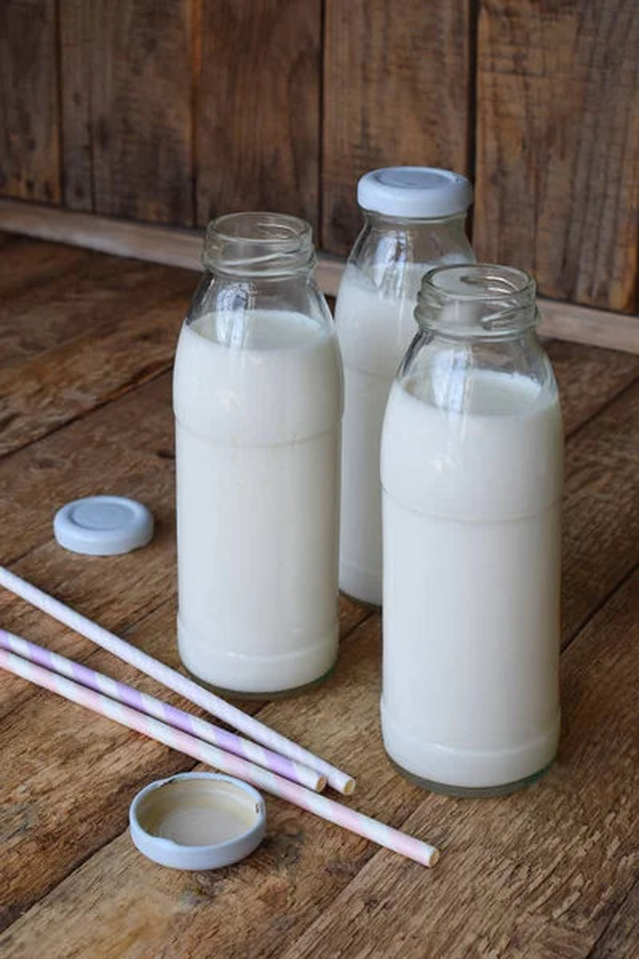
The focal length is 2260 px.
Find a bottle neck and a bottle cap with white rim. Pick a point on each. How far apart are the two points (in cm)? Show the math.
Bottle neck: pixel (478, 302), depth ≈ 76.7 cm
Bottle cap with white rim: pixel (197, 820), depth ≈ 79.7 cm
Difference in the image plane ≈ 20.5 cm
Depth difference = 79.7 − 76.7 = 3.0 cm
Straight-line distance = √(difference in the image plane² + depth difference²) = √(20.5² + 3.0²) = 20.7 cm
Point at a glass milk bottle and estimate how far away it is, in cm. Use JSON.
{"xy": [473, 539], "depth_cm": 77.4}
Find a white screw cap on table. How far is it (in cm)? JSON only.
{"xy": [103, 526], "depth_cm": 99.9}
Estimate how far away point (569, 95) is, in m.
1.26
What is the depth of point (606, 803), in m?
0.81
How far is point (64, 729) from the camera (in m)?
0.85
